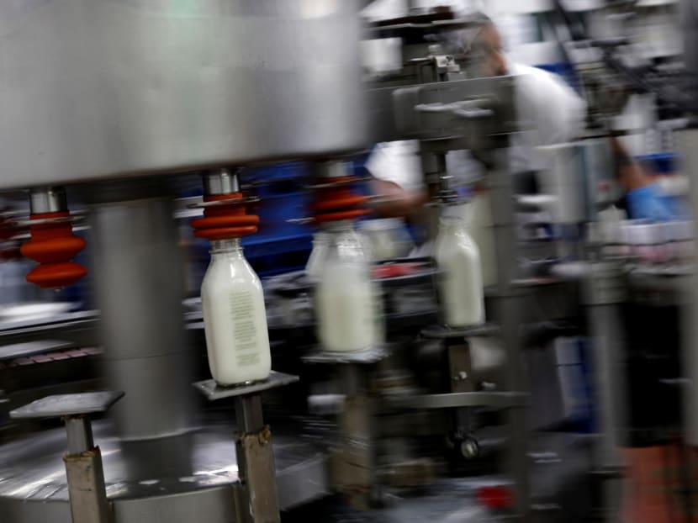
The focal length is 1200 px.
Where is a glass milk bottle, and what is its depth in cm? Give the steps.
Location: (235, 317)
Edges: (224, 240), (243, 383)
Size in pixels = √((243 − 224)² + (383 − 240)²) = 144 px
Actual size ≈ 24.6 cm
Depth = focal length × actual size / size in pixels = 1200 × 24.6 / 144 = 205.0 cm
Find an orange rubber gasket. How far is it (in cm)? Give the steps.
Location: (53, 252)
Edges: (48, 213), (58, 287)
Size in pixels = √((58 − 48)² + (287 − 213)²) = 75 px
Actual size ≈ 13.0 cm
Depth = focal length × actual size / size in pixels = 1200 × 13.0 / 75 = 208.0 cm
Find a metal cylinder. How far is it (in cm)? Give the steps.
Location: (142, 315)
Edges: (129, 201), (155, 436)
Size in pixels = √((155 − 129)² + (436 − 201)²) = 236 px
Actual size ≈ 45.2 cm
Depth = focal length × actual size / size in pixels = 1200 × 45.2 / 236 = 229.8 cm
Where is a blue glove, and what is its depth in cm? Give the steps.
Location: (653, 204)
Edges: (627, 198), (684, 213)
Size in pixels = √((684 − 627)² + (213 − 198)²) = 59 px
Actual size ≈ 16.0 cm
Depth = focal length × actual size / size in pixels = 1200 × 16.0 / 59 = 325.4 cm
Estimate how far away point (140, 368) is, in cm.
228.2
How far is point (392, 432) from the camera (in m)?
2.545
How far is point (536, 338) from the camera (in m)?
3.169
